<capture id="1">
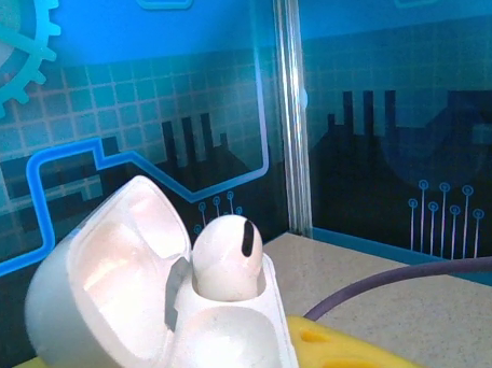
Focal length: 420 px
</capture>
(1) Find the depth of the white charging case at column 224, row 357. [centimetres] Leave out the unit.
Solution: 6.2
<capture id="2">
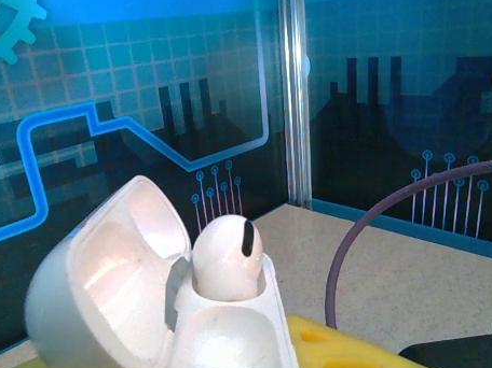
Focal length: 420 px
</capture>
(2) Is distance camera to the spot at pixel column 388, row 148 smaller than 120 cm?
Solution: yes
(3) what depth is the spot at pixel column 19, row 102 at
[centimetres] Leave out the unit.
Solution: 52.9
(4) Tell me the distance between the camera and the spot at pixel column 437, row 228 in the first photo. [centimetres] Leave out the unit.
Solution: 78.1
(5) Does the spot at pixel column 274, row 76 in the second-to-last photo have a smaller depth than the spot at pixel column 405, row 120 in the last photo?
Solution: no
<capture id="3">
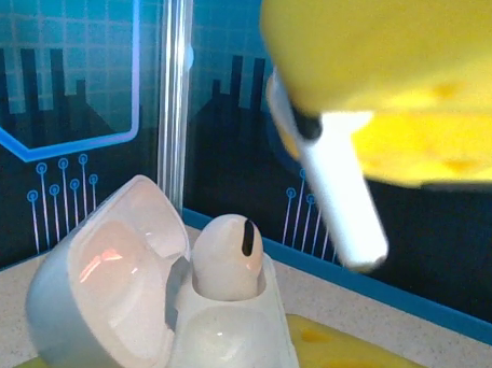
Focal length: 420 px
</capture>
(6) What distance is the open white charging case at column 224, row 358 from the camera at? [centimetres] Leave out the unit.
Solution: 6.1
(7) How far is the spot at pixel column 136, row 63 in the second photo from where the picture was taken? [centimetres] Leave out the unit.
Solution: 64.1
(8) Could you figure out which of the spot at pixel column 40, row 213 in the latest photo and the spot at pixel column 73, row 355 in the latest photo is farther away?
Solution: spot at pixel column 40, row 213 in the latest photo
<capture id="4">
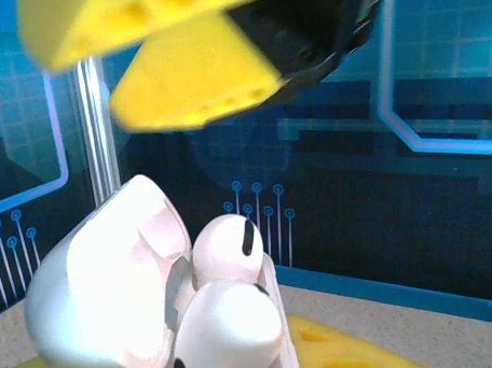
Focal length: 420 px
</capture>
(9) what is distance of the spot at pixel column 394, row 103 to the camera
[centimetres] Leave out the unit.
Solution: 56.7
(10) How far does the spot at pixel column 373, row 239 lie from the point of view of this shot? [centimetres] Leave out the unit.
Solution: 63.6
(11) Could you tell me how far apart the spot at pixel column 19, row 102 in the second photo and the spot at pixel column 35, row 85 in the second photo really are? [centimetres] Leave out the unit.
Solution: 3.2
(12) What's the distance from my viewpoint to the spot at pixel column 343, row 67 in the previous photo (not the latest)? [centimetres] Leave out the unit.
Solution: 4.1
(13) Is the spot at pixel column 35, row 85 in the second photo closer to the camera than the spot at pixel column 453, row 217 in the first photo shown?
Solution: yes
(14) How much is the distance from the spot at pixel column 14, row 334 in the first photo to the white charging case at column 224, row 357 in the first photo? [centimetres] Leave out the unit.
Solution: 63.0
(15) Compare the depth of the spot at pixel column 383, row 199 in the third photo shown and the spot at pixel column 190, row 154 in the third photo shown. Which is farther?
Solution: spot at pixel column 190, row 154 in the third photo shown
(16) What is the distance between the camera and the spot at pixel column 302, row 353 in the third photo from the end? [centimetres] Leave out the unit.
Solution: 6.7
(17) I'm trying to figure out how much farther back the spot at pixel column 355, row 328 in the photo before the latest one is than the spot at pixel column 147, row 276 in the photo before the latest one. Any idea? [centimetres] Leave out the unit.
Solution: 46.2
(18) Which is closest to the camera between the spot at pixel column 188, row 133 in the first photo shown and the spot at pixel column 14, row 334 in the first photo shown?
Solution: spot at pixel column 14, row 334 in the first photo shown
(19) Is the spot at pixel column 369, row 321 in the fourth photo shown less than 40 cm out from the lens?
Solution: no
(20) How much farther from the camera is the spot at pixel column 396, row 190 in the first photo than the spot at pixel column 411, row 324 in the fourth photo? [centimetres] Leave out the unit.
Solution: 27.6
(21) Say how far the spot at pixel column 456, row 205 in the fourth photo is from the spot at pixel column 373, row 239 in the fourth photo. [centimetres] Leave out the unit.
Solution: 12.1
